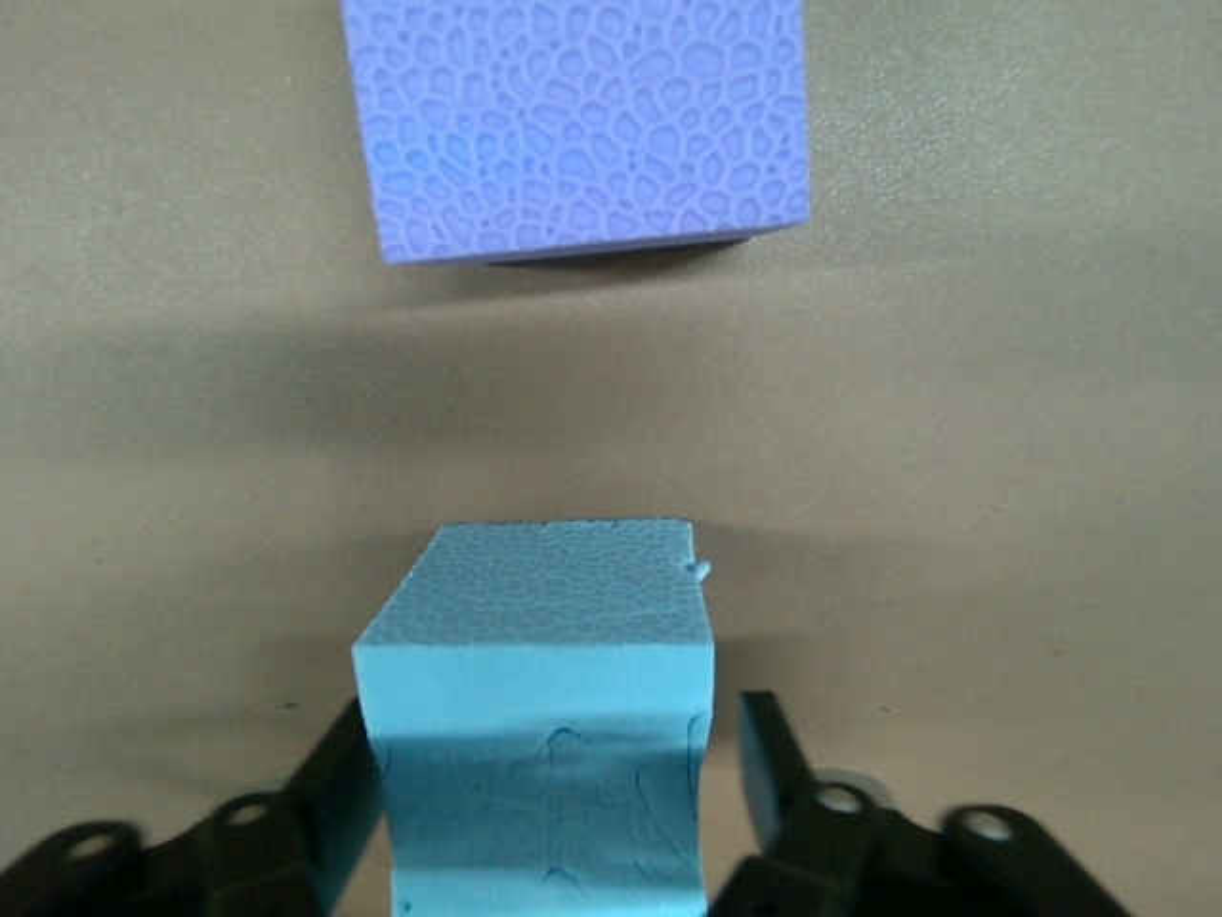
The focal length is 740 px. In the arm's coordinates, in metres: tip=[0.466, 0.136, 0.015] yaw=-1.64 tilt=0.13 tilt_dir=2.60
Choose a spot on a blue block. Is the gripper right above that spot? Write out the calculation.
Blue block: at (535, 726)
Going straight down, the gripper lands at: (567, 730)
Offset right in the picture ≈ 0.000 m
Offset up in the picture ≈ 0.027 m
Picture right, in the arm's axes = (cos(yaw), sin(yaw)) = (cos(-1.64), sin(-1.64)) = (-0.069, -0.998)
Picture up, in the arm's axes = (-sin(yaw), cos(yaw)) = (0.998, -0.069)
Move = offset right * picture right + offset up * picture up = 0.000 * (-0.069, -0.998) + 0.027 * (0.998, -0.069) = (0.027, -0.002) m
Goal = tip + move = (0.466, 0.136) + (0.027, -0.002) = (0.493, 0.134) m
Distance to move = sqrt(0.027^2 + (-0.002)^2) = 0.027 m
Lined up (within 0.02 m)? 0.027 >= 0.02, so no
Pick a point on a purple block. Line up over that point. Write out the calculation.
Purple block: at (575, 123)
Going straight down, the gripper lands at: (567, 730)
Offset right in the picture ≈ 0.009 m
Offset up in the picture ≈ 0.116 m
Picture right, in the arm's axes = (cos(yaw), sin(yaw)) = (cos(-1.64), sin(-1.64)) = (-0.069, -0.998)
Picture up, in the arm's axes = (-sin(yaw), cos(yaw)) = (0.998, -0.069)
Move = offset right * picture right + offset up * picture up = 0.009 * (-0.069, -0.998) + 0.116 * (0.998, -0.069) = (0.115, -0.017) m
Goal = tip + move = (0.466, 0.136) + (0.115, -0.017) = (0.581, 0.119) m
Distance to move = sqrt(0.115^2 + (-0.017)^2) = 0.116 m
Already lined up (within 0.02 m)? 0.116 >= 0.02, so no
